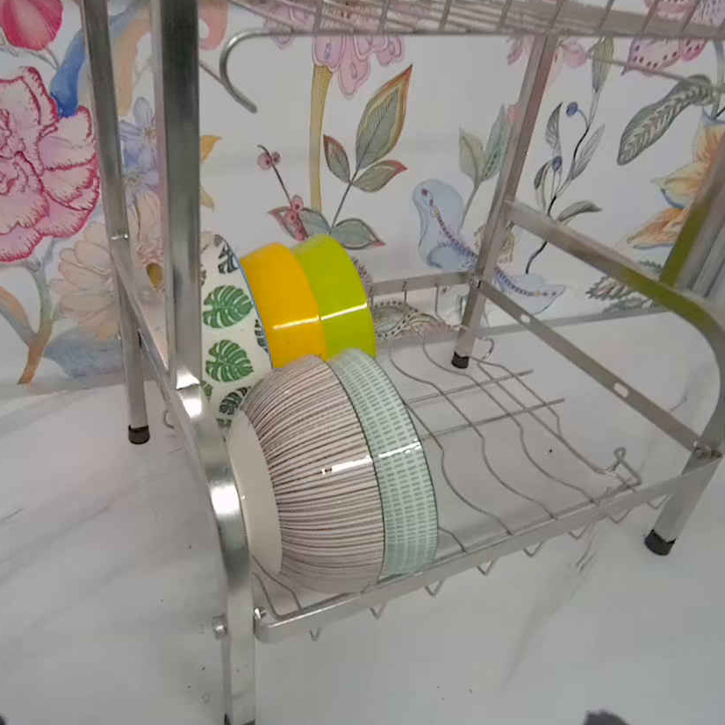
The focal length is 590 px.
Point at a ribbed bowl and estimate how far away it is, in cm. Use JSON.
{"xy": [300, 414], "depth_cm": 25.5}
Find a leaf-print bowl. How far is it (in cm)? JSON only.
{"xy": [236, 359], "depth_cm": 32.7}
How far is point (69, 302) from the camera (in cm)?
51.4
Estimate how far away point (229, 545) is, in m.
0.22
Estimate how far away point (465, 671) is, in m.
0.33
